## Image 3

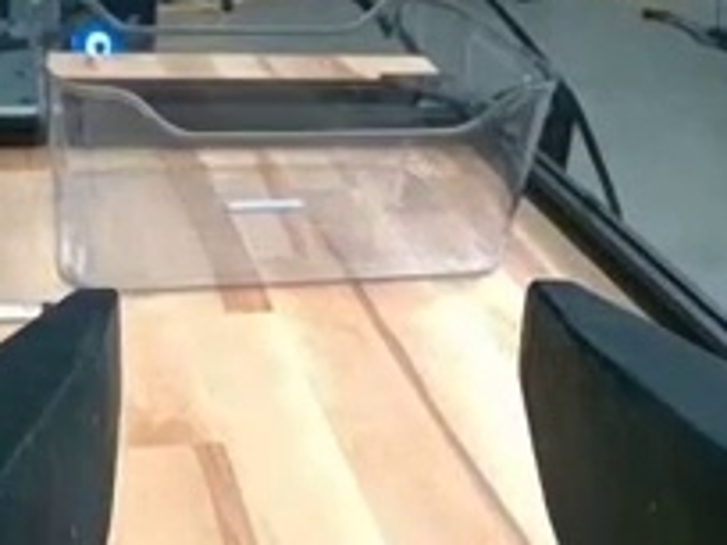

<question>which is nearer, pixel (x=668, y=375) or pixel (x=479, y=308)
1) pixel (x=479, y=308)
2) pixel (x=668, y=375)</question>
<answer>2) pixel (x=668, y=375)</answer>
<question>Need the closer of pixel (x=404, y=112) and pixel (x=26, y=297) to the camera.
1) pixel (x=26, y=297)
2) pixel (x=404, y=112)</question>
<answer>1) pixel (x=26, y=297)</answer>
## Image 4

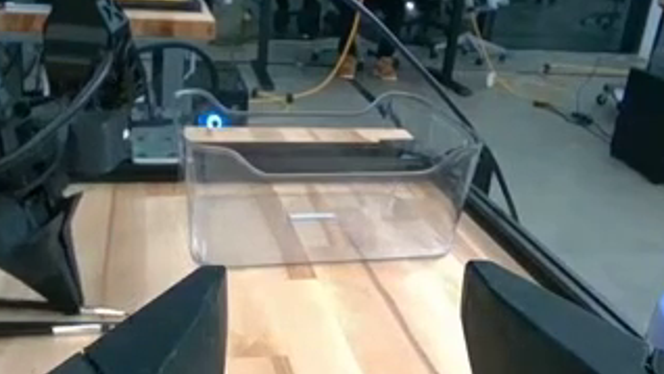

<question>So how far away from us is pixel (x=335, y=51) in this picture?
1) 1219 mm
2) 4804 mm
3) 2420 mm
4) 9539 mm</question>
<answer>2) 4804 mm</answer>
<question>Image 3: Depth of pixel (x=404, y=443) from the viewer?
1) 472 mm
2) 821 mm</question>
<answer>1) 472 mm</answer>
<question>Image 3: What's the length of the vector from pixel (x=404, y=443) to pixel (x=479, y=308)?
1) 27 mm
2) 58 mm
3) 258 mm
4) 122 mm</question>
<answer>4) 122 mm</answer>
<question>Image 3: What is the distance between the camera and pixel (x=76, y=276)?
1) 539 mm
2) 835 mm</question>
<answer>1) 539 mm</answer>
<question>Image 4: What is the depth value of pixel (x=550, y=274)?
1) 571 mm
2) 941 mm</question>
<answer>1) 571 mm</answer>
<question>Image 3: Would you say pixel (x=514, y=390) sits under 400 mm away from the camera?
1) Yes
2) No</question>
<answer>2) No</answer>
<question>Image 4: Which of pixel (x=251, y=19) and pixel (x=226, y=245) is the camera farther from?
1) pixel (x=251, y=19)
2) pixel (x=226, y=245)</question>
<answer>1) pixel (x=251, y=19)</answer>
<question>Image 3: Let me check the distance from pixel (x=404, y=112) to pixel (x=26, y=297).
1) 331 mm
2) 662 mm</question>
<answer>1) 331 mm</answer>
